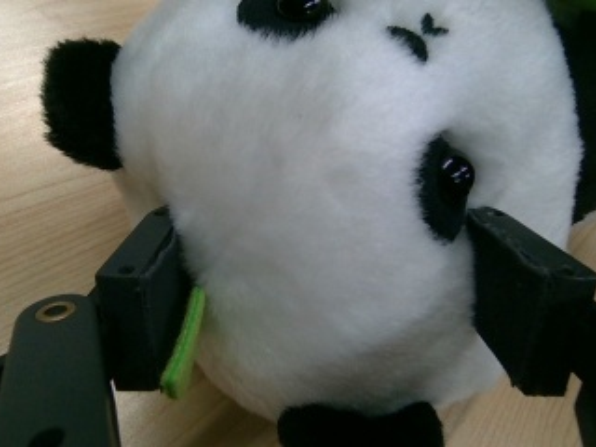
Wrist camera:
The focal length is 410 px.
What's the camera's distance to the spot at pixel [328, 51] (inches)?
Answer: About 3.3in from the camera.
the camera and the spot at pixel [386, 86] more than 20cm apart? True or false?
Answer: False.
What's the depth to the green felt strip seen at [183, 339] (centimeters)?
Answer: It's 7.9cm away.
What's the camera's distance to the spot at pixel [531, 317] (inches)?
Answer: 2.7in, roughly.
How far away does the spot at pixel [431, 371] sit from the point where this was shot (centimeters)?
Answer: It's roughly 10.0cm from the lens.
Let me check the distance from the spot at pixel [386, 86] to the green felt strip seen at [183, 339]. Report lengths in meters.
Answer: Best guess: 0.065m.
